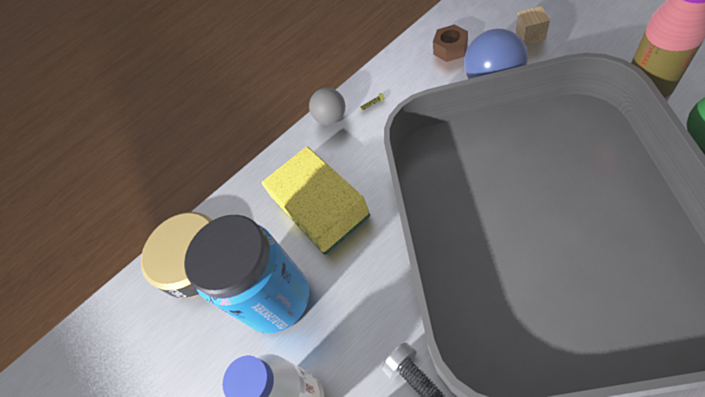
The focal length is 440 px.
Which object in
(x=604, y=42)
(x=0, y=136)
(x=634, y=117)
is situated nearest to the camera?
(x=634, y=117)

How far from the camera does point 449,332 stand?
37.4 cm

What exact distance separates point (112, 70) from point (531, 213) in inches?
80.32

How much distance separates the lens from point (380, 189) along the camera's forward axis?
0.464m

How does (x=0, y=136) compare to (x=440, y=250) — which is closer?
(x=440, y=250)

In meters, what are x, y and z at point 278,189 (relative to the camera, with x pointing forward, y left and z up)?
(0.446, 0.076, 0.009)

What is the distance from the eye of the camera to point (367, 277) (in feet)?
1.369

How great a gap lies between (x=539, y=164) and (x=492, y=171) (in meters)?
0.045

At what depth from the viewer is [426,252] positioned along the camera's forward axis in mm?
415

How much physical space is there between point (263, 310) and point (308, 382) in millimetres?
66

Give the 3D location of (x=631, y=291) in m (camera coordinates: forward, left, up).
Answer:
(0.361, -0.231, -0.077)

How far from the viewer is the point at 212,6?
79.72 inches

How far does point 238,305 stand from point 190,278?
0.041m

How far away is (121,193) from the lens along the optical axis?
1547mm

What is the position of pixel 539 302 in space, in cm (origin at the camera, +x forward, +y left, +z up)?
(37.1, -15.9, -8.8)

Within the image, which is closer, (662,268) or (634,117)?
(662,268)

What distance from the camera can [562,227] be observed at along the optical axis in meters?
0.400

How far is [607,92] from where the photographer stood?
0.450 meters

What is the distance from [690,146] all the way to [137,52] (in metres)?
2.124

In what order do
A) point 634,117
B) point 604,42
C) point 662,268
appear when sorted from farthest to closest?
point 604,42 > point 634,117 > point 662,268

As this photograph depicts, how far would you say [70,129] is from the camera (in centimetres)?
178.4

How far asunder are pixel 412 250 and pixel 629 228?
0.652 feet
